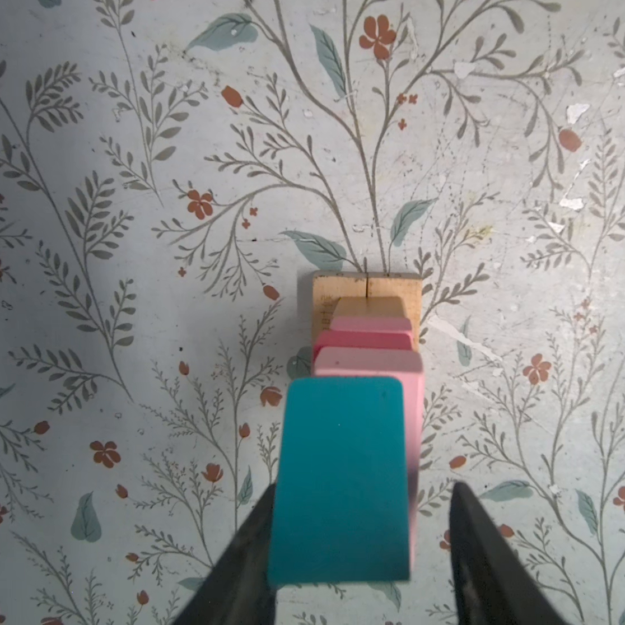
Planning a pinch grasp: is the teal block narrower than the 2 in finger gap? (yes/no)
Yes
Of the teal block and the pink slab at (x=341, y=362), which one is farther from the camera?
The pink slab
How far does the teal block at (x=341, y=525) sit from the pink slab at (x=341, y=362)?
About 1.5 in
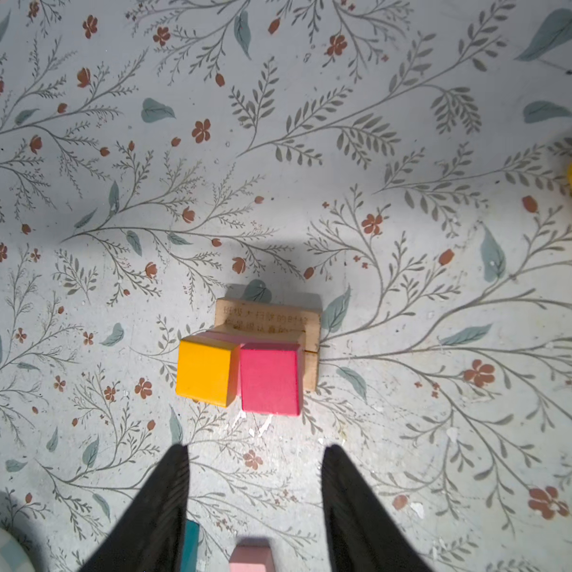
Planning a pinch grasp: is the pink slab at (x=270, y=362) narrower than the 2 in finger gap? (yes/no)
Yes
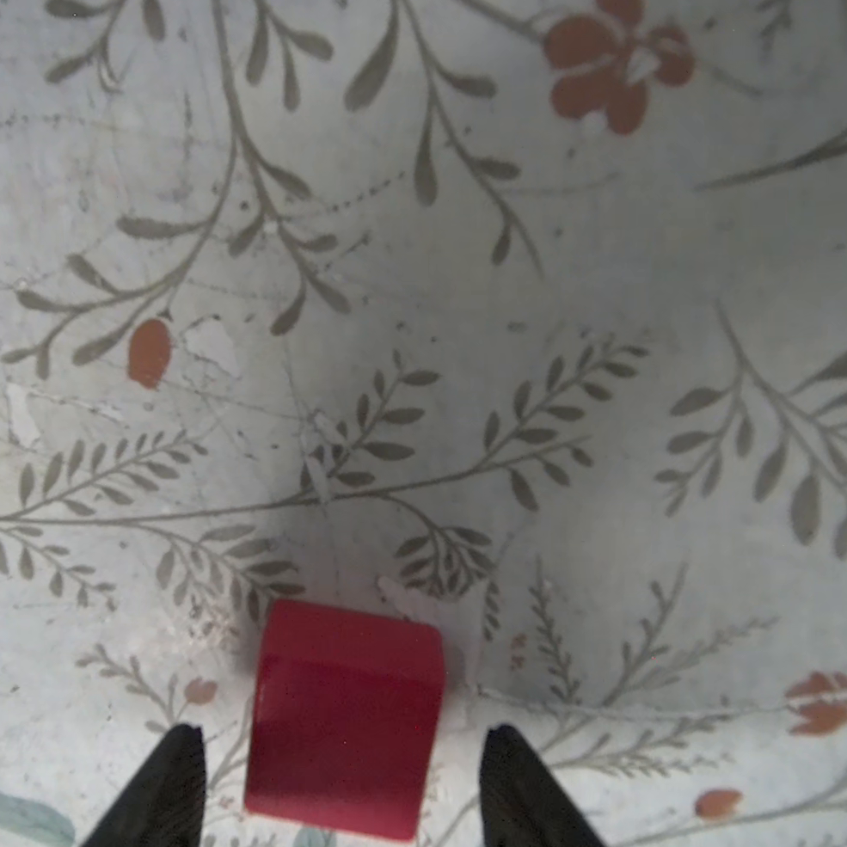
Planning a pinch grasp: is the red cube narrower than the 2.5 in finger gap? (yes/no)
Yes
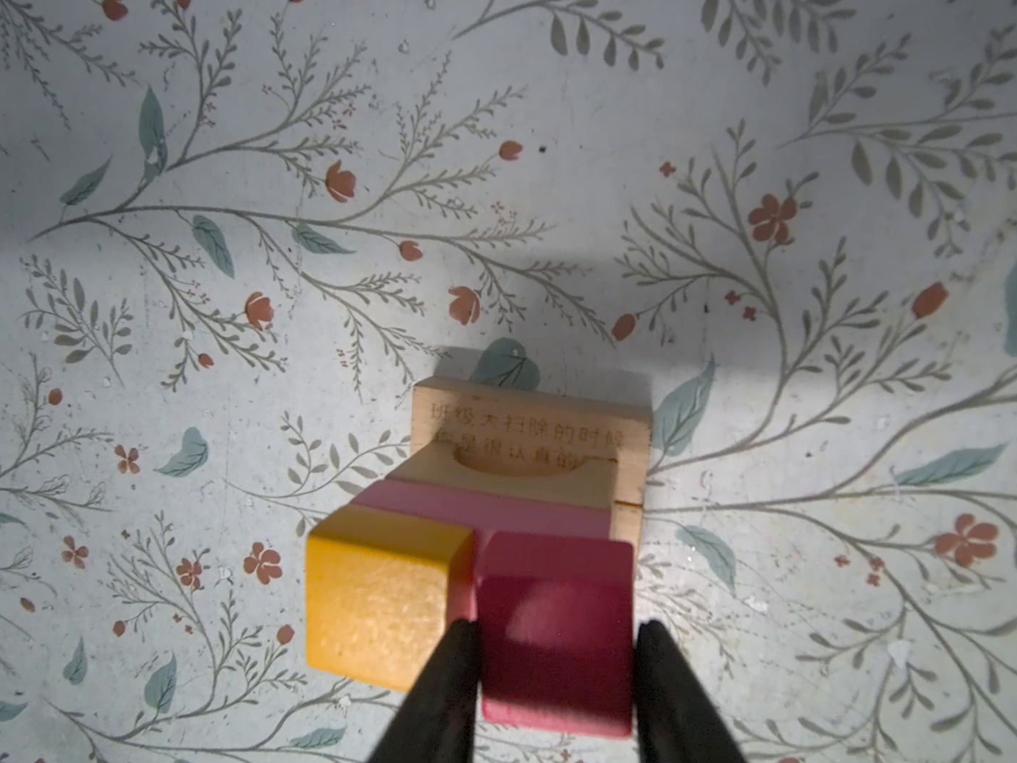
Planning a pinch grasp: is the magenta-red cube at (x=552, y=585) narrower than the 0.6 in finger gap? (yes/no)
No
